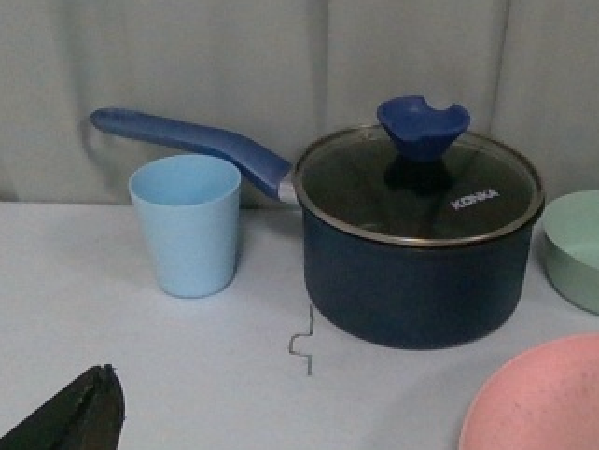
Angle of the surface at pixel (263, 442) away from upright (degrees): 90
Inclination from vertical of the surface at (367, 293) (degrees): 5
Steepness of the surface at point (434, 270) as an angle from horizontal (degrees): 83
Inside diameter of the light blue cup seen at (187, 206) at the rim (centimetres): 7
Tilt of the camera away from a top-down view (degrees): 59
